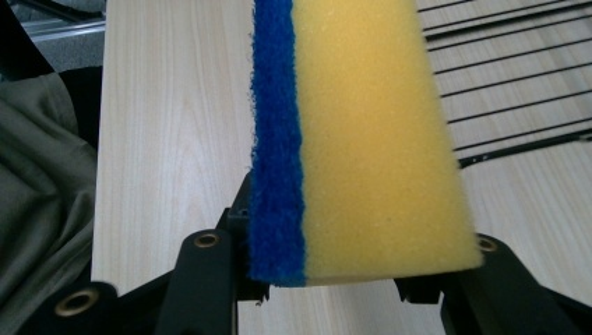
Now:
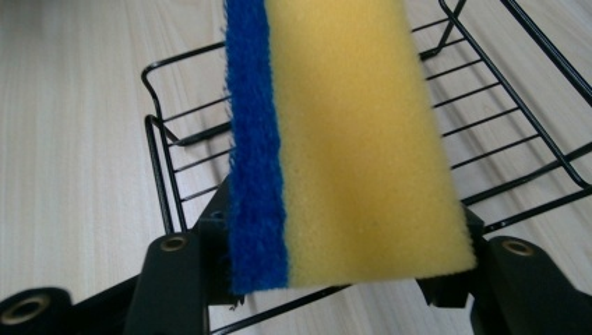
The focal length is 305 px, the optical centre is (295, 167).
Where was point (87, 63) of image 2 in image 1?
out of view
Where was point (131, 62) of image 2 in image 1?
out of view
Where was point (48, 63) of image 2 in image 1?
out of view
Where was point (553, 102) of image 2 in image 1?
out of view
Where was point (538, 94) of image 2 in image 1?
out of view
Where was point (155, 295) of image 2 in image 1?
on the gripper
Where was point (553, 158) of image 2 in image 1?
out of view
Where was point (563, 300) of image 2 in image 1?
on the gripper
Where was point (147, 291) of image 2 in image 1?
on the gripper
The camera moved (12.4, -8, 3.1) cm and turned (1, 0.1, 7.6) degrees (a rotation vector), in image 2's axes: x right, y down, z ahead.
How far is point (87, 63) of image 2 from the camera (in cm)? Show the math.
In image 1: out of view, so can't triangulate
Depth by eye ≈ 25.6 cm
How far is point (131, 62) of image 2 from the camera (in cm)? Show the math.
In image 1: out of view, so can't triangulate
Depth by eye ≈ 25.0 cm
